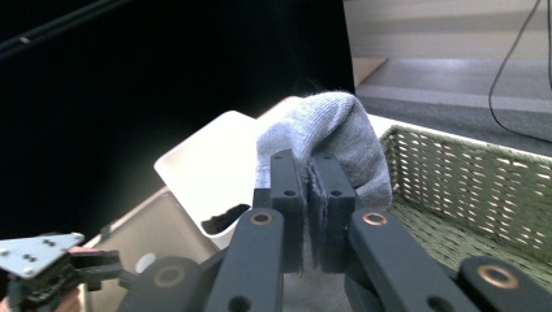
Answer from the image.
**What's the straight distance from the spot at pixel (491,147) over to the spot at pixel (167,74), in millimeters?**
1294 millimeters

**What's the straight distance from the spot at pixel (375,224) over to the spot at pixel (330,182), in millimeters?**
20 millimeters

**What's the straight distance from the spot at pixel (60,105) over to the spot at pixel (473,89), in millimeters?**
1926 millimeters

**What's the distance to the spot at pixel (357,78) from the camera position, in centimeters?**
197.8 centimeters

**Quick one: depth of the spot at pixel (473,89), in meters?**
1.483 meters

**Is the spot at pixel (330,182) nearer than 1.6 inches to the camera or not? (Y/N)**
N

